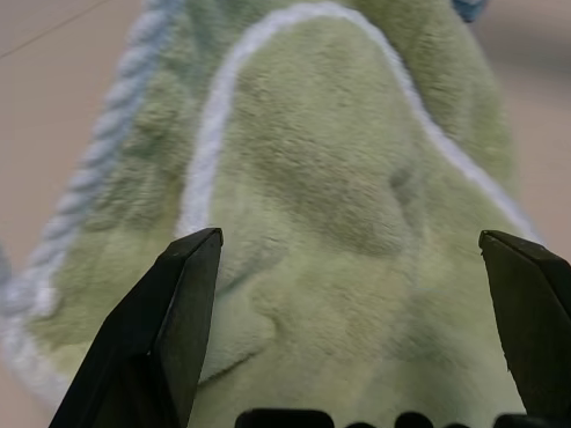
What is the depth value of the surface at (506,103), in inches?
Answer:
12.2 inches
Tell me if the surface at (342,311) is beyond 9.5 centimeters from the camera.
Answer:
yes
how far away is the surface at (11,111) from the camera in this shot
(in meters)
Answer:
0.329 meters
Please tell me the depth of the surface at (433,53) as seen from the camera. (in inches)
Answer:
7.0 inches
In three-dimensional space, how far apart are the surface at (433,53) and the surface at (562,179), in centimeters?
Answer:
14.0 centimeters
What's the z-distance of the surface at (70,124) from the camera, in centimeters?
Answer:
31.6 centimeters
